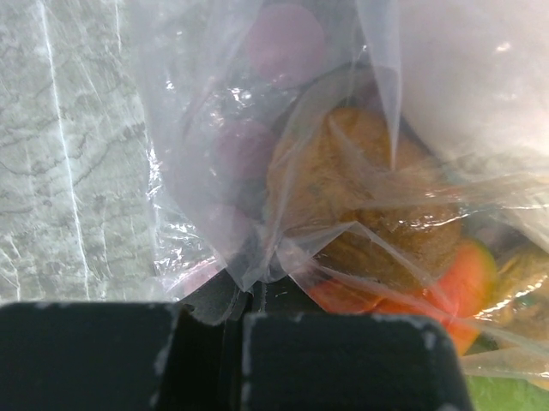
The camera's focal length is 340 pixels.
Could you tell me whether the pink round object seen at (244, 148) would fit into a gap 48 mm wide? Yes
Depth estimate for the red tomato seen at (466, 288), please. The depth is 130 mm.
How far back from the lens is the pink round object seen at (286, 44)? That's 116 mm.
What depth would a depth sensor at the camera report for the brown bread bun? 132 mm, roughly.
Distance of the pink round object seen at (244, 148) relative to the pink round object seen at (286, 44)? I get 42 mm.
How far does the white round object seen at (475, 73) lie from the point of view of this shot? The depth is 117 mm.
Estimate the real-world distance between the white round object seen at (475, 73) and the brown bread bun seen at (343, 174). My estimate is 58 mm.
